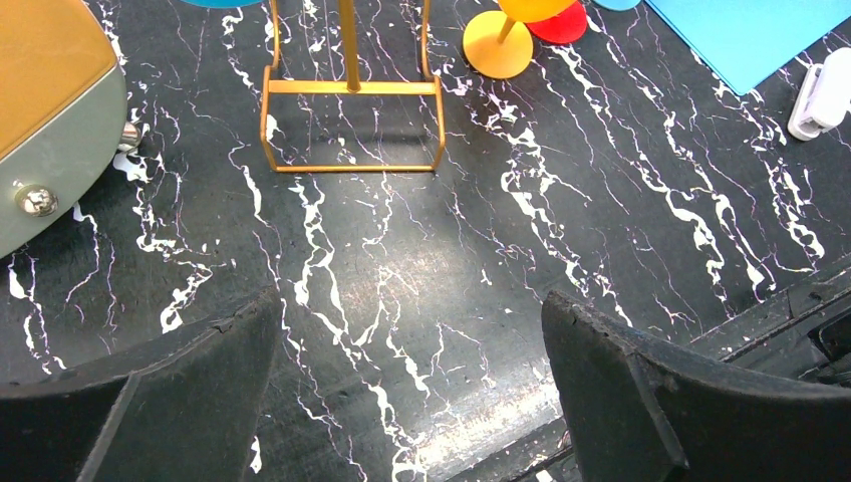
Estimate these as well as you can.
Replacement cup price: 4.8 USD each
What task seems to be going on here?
Possibly handling colourful tableware around a rack.
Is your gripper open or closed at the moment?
Open.
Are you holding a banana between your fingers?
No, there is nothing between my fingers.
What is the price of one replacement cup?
One replacement cup costs 4.8 USD.
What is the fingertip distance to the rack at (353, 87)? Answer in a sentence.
The distance from the fingertips to the rack at (353, 87) is 27.3 cm.
